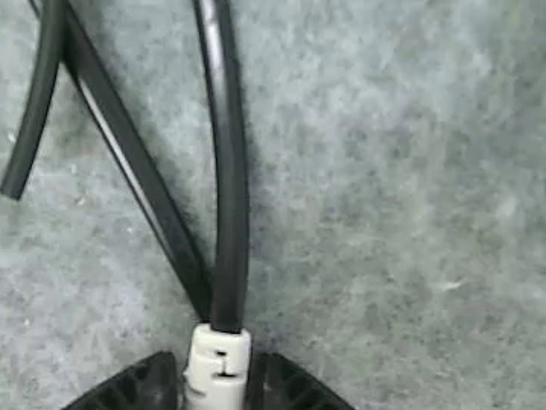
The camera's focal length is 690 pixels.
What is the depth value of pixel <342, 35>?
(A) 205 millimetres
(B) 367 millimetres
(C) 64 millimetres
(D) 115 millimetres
(D) 115 millimetres
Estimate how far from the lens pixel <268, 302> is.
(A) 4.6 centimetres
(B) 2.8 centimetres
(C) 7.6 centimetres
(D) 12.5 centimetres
(D) 12.5 centimetres
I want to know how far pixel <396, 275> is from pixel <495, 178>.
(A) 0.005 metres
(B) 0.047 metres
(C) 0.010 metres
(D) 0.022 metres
(D) 0.022 metres
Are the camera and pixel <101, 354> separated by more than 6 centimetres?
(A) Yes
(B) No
(A) Yes
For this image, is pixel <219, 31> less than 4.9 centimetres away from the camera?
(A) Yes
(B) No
(B) No
